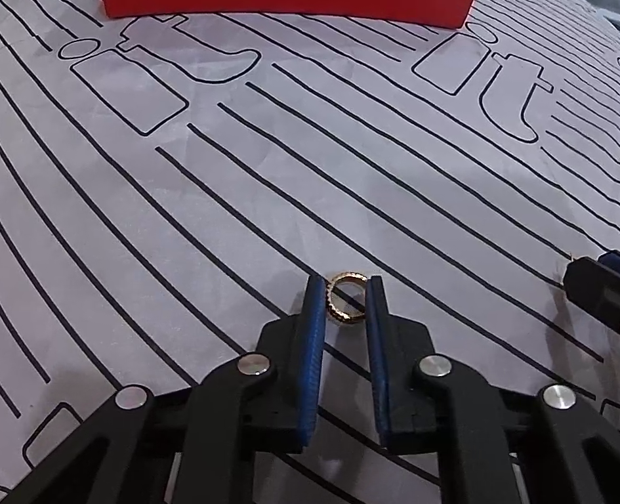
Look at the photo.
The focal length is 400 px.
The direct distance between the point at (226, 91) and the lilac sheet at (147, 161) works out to 0.053 meters.
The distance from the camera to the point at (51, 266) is 0.127 meters.
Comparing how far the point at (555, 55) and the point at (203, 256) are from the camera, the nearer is the point at (203, 256).
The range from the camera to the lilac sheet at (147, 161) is 0.153 meters.
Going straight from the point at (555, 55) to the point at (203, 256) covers 0.285 meters.
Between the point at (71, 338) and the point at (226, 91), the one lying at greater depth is the point at (226, 91).
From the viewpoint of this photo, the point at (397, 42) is 0.211 meters away.
